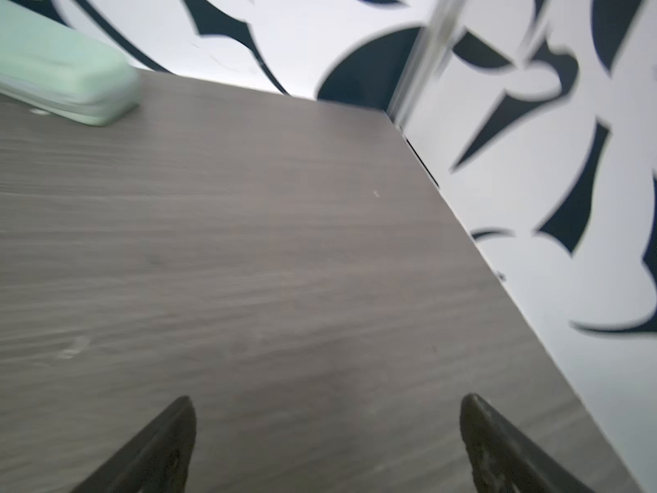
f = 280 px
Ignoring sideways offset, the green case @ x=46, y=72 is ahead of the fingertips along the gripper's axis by 18 cm.
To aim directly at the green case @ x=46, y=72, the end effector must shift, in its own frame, up.
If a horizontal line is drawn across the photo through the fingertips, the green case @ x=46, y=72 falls above it.
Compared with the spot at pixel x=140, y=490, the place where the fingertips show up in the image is higher.
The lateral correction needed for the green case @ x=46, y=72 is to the left.
